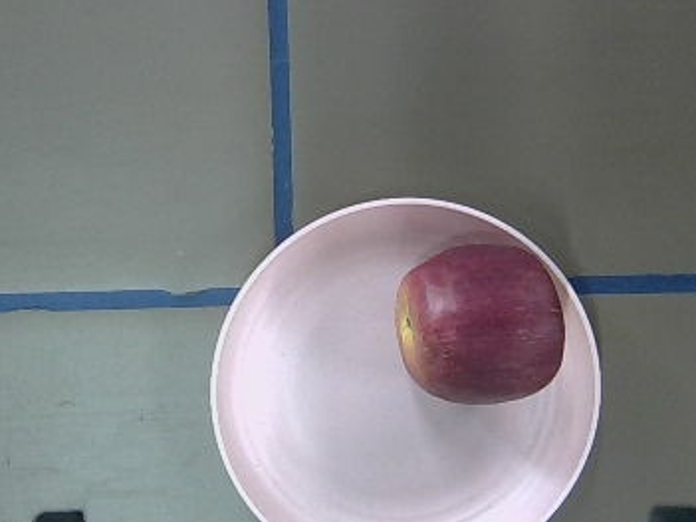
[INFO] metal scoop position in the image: not in frame
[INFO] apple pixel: (480, 326)
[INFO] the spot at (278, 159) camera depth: 19.1 inches
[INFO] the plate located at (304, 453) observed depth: 19.2 inches
